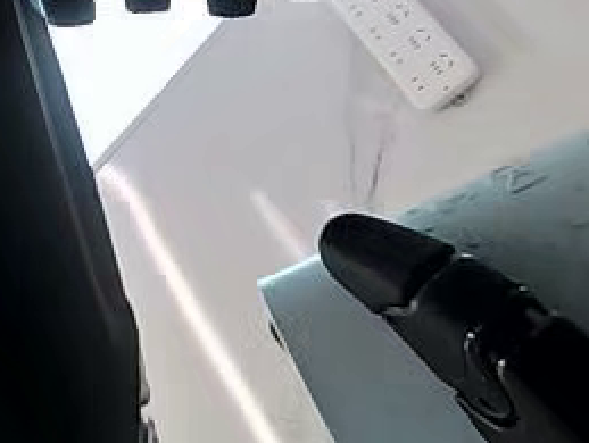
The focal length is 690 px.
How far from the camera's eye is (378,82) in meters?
0.824

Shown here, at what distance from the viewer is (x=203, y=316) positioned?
910 mm

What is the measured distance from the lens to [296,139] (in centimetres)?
86.9

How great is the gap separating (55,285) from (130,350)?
1.7cm

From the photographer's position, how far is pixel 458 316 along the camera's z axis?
6.50 inches

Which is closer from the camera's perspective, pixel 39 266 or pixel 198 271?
pixel 39 266

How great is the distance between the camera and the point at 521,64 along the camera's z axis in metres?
0.751

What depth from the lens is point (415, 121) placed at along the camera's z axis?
79.8 centimetres

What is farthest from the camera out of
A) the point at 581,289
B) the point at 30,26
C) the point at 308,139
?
the point at 308,139

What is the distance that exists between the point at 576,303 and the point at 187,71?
82.8cm

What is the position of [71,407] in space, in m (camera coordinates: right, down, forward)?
(-0.020, 0.016, 0.061)

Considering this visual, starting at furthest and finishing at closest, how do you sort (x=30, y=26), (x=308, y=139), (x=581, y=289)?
(x=308, y=139)
(x=581, y=289)
(x=30, y=26)

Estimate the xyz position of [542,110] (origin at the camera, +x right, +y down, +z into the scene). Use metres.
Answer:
(0.245, -0.115, 0.740)

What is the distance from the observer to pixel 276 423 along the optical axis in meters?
0.798

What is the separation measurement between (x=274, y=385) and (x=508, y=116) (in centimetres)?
38.4

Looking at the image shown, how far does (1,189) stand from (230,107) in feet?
2.917

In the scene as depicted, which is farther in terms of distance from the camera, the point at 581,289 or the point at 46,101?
the point at 581,289

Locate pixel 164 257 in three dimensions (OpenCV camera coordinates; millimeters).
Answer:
(-181, 50, 956)

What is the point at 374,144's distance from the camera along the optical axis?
81.9cm

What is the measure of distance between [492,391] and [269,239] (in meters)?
0.720

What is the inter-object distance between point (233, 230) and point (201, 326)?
0.130 m

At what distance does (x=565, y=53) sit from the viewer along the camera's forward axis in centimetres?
73.2
